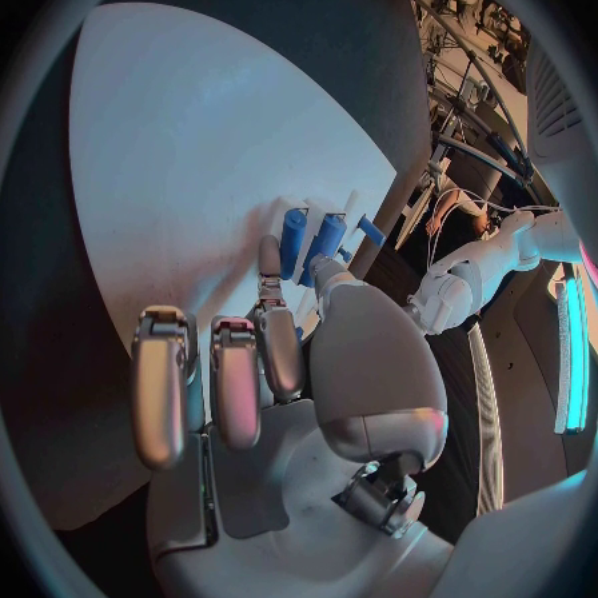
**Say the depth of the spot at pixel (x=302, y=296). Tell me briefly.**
Maybe 26.8 cm.

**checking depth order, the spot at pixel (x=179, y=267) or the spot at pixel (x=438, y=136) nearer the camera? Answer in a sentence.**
The spot at pixel (x=179, y=267) is the nearer one.

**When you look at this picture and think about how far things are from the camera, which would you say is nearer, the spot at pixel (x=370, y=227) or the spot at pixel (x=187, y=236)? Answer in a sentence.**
The spot at pixel (x=187, y=236) is closer.

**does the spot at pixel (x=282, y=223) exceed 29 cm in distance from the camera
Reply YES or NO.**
NO

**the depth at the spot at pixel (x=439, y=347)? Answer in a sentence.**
The camera is 151.1 cm from the spot at pixel (x=439, y=347).

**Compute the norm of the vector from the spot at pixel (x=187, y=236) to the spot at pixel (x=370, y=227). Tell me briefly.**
Around 22.5 cm.

